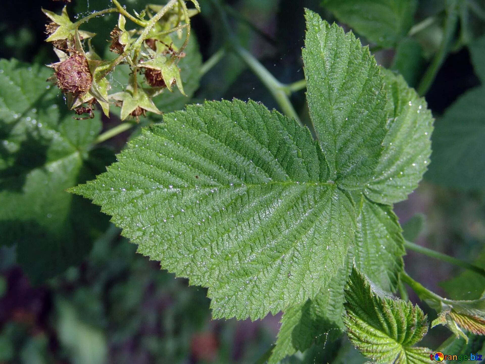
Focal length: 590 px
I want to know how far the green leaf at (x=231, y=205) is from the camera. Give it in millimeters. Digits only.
182
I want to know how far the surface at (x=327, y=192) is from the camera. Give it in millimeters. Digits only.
189
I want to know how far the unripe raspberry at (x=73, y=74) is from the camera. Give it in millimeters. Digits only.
171
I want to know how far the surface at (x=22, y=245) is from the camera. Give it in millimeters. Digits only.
227
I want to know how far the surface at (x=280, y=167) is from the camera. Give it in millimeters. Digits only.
185
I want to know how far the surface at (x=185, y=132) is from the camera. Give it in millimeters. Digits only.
179
